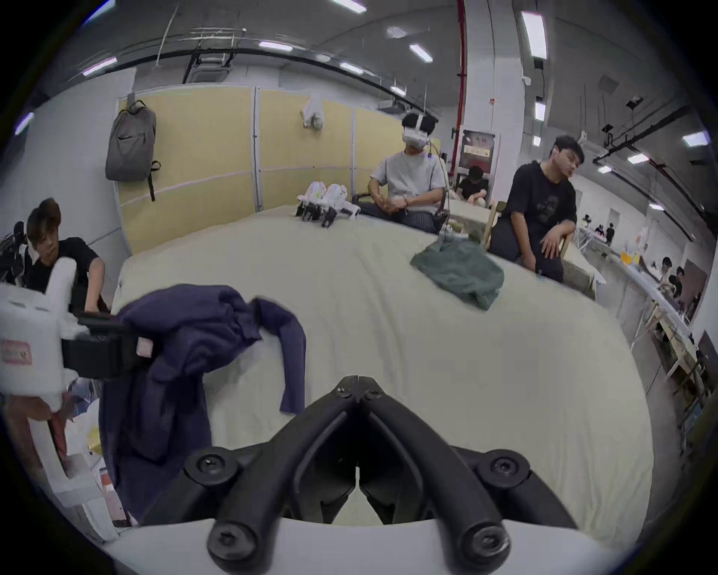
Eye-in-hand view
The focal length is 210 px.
Prompt: From where the camera is, is the spot at pixel [199, 419] the more distant one compared to the spot at pixel [502, 243]?
Response: No

Prompt: How far do you reckon the spot at pixel [268, 321] is from the spot at pixel [291, 293] (mm)? No need to be exact.
Response: Roughly 127 mm.

Prompt: What depth would a depth sensor at the camera report for the spot at pixel [308, 156] (mm)? No need to be exact.
Response: It's 1510 mm away.

